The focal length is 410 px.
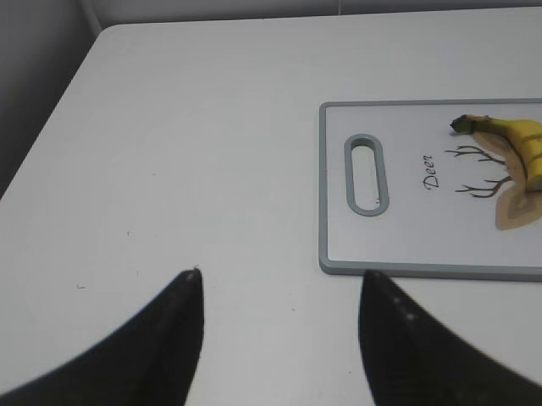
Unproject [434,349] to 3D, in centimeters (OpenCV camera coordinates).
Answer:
(3.0, 3.0, 7.9)

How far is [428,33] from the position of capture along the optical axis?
0.595 meters

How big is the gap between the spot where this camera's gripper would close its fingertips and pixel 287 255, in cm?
26.2

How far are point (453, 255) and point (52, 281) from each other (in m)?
0.360

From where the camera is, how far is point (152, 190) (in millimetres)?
444

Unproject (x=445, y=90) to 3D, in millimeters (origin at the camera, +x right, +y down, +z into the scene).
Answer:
(211, -121, 511)

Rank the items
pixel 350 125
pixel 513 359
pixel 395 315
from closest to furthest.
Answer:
pixel 395 315 → pixel 513 359 → pixel 350 125

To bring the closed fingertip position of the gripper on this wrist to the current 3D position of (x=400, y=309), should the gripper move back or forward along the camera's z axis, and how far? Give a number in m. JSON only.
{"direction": "back", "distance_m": 0.026}

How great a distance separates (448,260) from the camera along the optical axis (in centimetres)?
36.0

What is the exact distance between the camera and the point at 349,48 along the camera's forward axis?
587 mm

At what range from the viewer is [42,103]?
0.605 metres

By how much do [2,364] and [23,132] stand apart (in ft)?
1.120

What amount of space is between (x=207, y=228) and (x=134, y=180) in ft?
0.366

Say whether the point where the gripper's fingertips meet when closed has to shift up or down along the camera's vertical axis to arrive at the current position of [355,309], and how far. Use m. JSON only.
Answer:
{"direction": "down", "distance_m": 0.066}

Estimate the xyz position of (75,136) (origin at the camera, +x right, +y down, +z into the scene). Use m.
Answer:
(-0.242, -0.066, 0.512)

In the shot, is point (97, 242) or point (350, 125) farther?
point (350, 125)

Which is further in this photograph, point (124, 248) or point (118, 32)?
point (118, 32)

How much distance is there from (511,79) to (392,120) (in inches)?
6.68

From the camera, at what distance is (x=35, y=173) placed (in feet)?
1.559

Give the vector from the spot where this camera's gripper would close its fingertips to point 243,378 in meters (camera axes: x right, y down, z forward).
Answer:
(-0.025, 0.110, 0.196)

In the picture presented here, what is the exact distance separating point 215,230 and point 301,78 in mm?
256

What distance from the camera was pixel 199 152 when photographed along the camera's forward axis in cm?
47.6

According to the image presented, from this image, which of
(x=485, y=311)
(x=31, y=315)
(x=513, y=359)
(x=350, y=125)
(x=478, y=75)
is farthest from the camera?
(x=478, y=75)

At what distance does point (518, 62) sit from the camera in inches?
21.06

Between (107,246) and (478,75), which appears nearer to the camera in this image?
(107,246)

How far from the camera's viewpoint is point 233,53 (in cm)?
60.3

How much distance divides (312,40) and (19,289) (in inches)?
18.86
